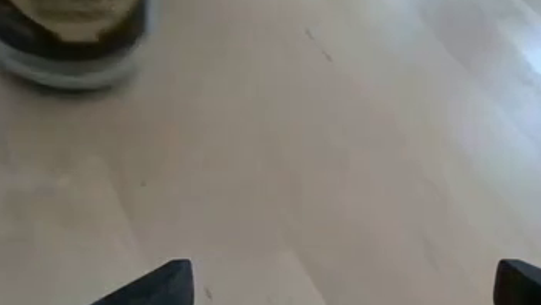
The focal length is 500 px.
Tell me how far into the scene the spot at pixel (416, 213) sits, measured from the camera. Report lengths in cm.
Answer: about 19.9 cm
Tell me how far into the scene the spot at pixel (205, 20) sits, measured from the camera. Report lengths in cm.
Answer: about 24.6 cm
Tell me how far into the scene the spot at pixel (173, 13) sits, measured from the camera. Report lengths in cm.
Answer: about 24.4 cm
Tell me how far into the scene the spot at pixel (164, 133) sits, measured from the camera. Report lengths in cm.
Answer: about 19.8 cm
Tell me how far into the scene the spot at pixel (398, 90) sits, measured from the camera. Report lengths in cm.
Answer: about 24.5 cm
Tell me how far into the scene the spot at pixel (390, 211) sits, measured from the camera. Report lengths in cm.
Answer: about 19.7 cm
